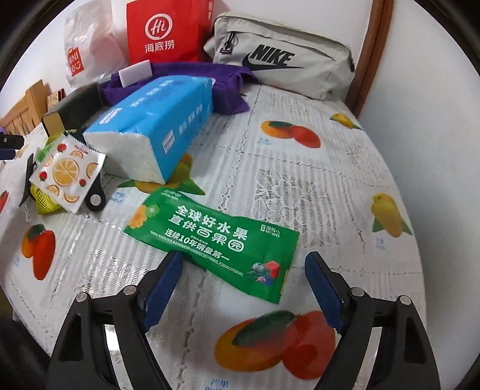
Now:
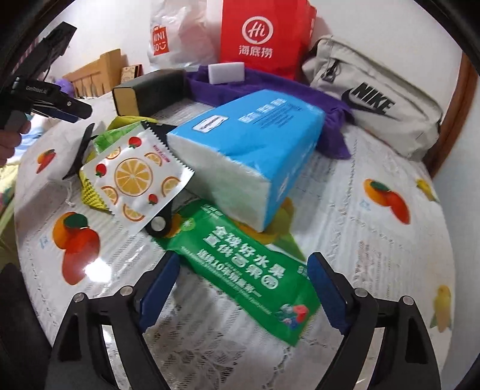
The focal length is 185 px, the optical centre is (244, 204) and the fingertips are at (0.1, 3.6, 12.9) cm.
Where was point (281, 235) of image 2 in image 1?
[183, 182]
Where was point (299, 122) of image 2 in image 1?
[179, 92]
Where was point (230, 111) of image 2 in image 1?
[125, 102]
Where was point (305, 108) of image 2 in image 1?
[190, 80]
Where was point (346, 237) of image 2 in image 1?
[244, 169]
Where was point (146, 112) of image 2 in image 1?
[71, 127]
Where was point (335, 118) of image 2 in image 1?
[230, 82]
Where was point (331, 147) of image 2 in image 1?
[228, 105]
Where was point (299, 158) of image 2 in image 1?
[186, 119]
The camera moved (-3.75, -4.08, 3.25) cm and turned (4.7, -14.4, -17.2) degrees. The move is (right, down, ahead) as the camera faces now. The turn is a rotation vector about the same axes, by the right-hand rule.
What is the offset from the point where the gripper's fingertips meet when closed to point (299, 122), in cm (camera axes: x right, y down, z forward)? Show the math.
Same point in image 1: (179, 92)
Lens distortion: too large to triangulate
Estimated depth ≈ 14.3 cm
Right of the camera ≈ 4.7 cm
Down from the camera ≈ -7.0 cm
Offset = (right, down, depth) - fingertips = (4.7, -7.0, 14.3) - (0.1, 3.6, 12.9) = (4.6, -10.6, 1.4) cm
Is that point where the fingertips would close? no
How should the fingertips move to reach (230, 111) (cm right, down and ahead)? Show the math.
Same point in image 1: (125, 102)
Lens distortion: too large to triangulate
Estimated depth ≈ 14.3 cm
Right of the camera ≈ -1.1 cm
Down from the camera ≈ -7.9 cm
Offset = (right, down, depth) - fingertips = (-1.1, -7.9, 14.3) - (0.1, 3.6, 12.9) = (-1.2, -11.5, 1.4) cm
Is that point where the fingertips would close? no
